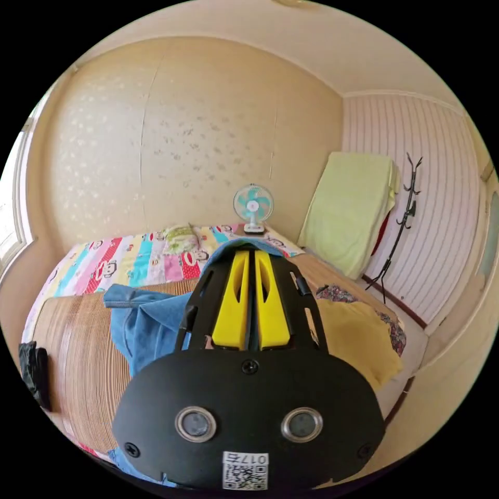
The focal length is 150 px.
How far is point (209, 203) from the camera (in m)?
1.098
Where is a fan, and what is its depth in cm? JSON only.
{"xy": [253, 203], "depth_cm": 99.0}
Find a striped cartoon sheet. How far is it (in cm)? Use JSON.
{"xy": [129, 260], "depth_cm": 67.6}
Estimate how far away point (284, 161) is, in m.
1.131
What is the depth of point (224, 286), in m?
0.085
